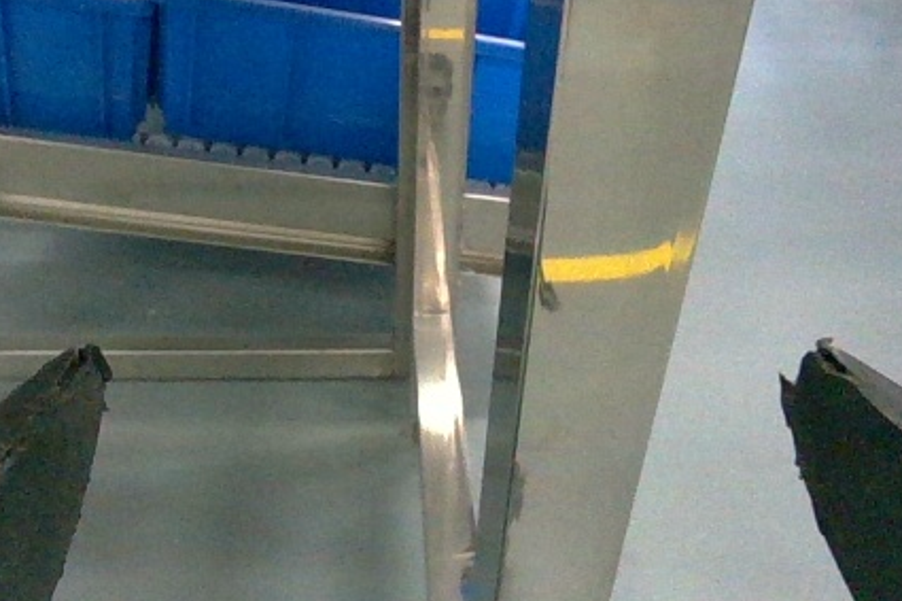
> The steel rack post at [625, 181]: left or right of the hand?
right
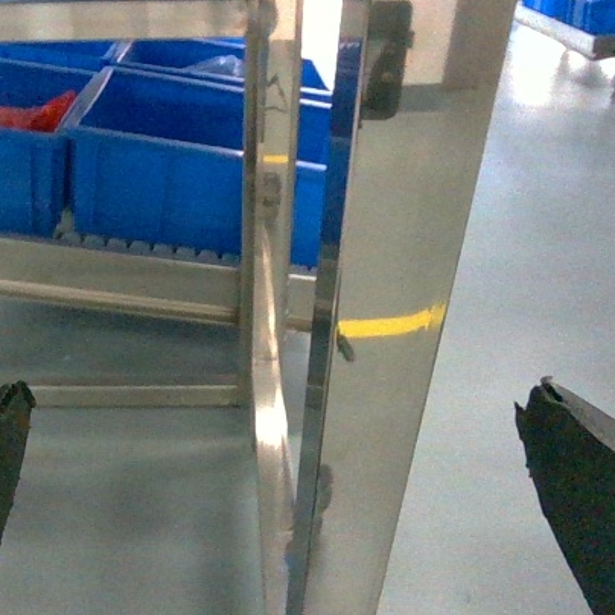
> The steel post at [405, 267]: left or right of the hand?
right
